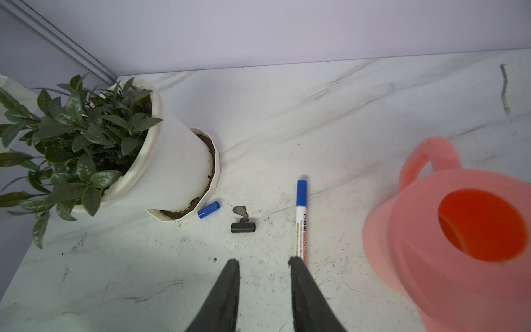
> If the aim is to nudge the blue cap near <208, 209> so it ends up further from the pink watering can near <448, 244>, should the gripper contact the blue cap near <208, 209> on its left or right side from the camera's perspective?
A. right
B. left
A.
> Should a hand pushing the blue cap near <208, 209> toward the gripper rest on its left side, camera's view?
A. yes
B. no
A.
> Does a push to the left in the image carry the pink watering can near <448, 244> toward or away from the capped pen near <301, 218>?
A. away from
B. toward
B.
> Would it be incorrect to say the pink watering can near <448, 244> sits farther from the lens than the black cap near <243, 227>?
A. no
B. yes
B.
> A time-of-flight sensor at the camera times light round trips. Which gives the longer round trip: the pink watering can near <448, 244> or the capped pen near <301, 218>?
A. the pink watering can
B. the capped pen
B.
